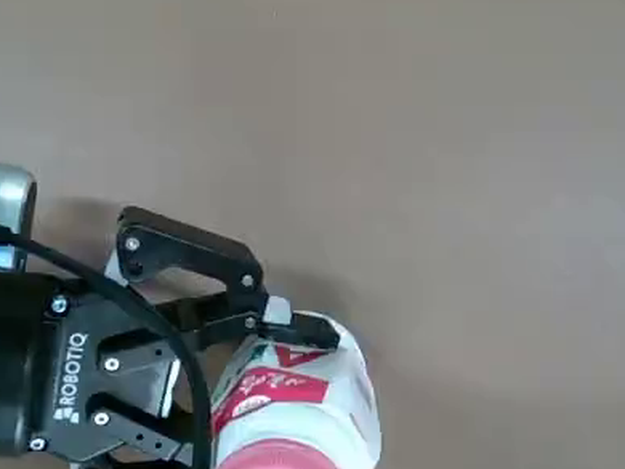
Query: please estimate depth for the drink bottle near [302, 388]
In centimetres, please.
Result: about 18.0 centimetres
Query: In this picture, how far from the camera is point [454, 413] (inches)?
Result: about 13.7 inches
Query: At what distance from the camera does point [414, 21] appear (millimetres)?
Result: about 365 millimetres
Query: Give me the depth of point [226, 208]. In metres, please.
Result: about 0.357 metres
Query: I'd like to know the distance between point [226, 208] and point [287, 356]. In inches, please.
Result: about 6.3 inches
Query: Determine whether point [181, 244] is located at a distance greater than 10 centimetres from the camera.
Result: yes
